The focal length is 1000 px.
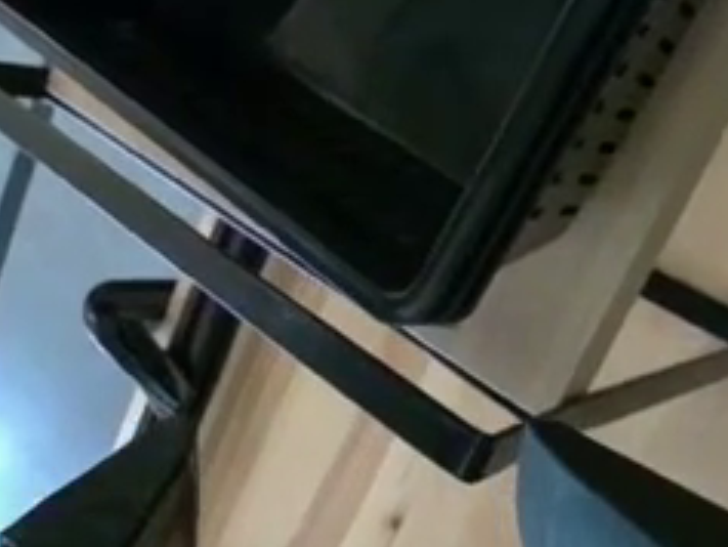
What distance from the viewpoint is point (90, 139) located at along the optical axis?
0.981 feet

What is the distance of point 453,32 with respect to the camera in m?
0.210

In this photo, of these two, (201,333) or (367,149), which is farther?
(201,333)

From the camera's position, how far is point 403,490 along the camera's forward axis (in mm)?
402

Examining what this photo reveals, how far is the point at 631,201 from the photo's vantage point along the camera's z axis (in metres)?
0.201

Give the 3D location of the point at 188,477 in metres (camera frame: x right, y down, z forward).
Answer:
(-0.016, 0.019, 0.091)

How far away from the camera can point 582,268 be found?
0.205 meters

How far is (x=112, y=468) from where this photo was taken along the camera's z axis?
8.9 cm

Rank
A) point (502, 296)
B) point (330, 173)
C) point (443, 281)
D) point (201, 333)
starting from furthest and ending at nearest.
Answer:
point (201, 333), point (502, 296), point (330, 173), point (443, 281)

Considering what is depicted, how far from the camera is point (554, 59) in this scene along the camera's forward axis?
5.49 inches

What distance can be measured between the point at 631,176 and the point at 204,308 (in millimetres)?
280

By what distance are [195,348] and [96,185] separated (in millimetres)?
215

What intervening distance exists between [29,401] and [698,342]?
1.707 meters

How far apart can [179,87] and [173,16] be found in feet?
0.167

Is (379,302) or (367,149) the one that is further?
(367,149)

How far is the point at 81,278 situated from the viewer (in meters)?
1.771

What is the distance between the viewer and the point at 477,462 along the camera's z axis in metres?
0.186

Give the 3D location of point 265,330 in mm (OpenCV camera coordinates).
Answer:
(-21, 12, 211)

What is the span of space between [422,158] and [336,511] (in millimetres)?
246

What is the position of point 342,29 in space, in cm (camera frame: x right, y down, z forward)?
(-0.5, -5.5, 22.5)

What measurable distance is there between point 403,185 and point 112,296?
30.5 centimetres

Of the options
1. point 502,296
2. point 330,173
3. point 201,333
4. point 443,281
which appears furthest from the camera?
point 201,333
